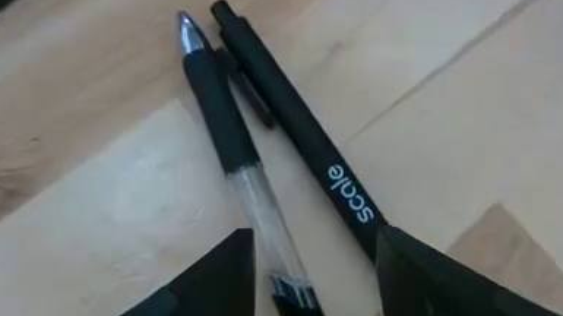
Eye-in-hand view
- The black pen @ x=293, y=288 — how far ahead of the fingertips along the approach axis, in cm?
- 1.3 cm
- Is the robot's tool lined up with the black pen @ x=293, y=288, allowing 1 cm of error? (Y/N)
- N
